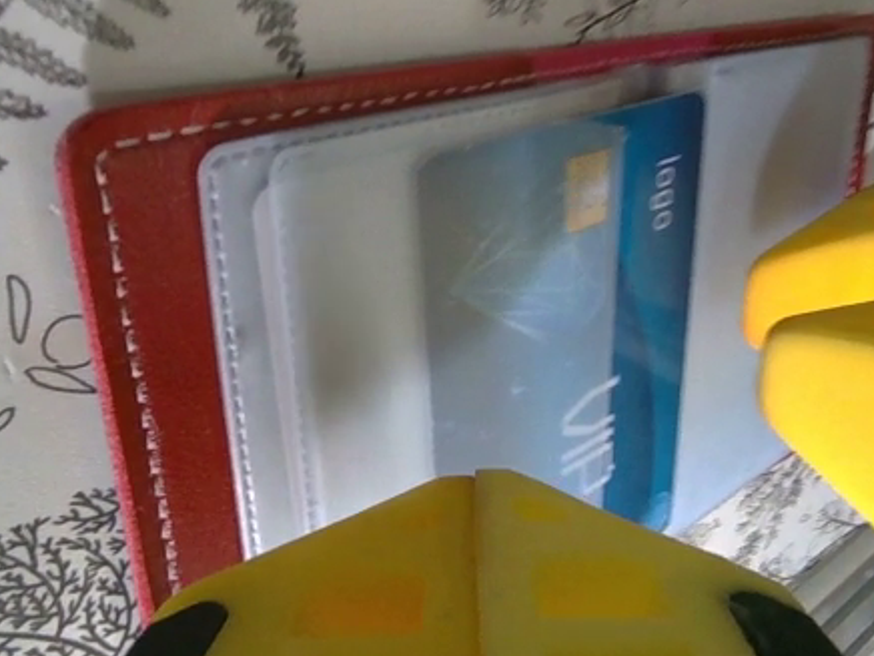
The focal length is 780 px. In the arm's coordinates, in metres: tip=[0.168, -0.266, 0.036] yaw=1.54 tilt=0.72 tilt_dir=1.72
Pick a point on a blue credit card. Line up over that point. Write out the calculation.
Blue credit card: pixel (656, 305)
Where the gripper would land: (398, 452)
Offset right in the picture ≈ 0.055 m
Offset up in the picture ≈ 0.005 m
Picture right, in the arm's axes = (cos(yaw), sin(yaw)) = (cos(1.54), sin(1.54)) = (0.031, 1.000)
Picture up, in the arm's axes = (-sin(yaw), cos(yaw)) = (-1.000, 0.031)
Move = offset right · picture right + offset up · picture up = 0.055 · (0.031, 1.000) + 0.005 · (-1.000, 0.031) = (-0.003, 0.055) m
New position = tip + move = (0.168, -0.266) + (-0.003, 0.055) = (0.165, -0.211) m
Distance to move = √((-0.003)² + 0.055²) = 0.055 m
Lined up before the move (within 0.02 m)? 0.055 ≥ 0.02, so no
